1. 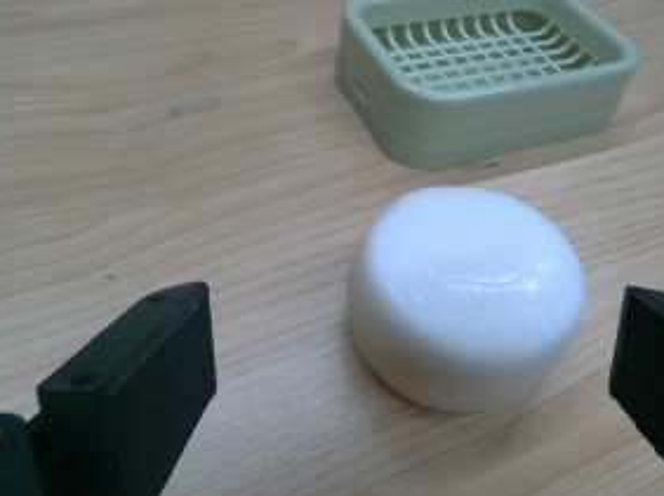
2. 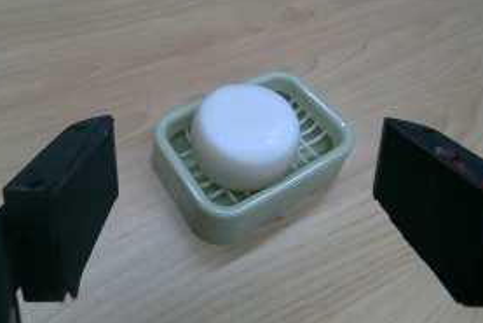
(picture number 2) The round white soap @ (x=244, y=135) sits 21.9 cm from the camera.
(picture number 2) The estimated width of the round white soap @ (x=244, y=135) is 6.4 cm.
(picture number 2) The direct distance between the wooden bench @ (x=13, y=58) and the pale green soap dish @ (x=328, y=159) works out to 25.8 cm.
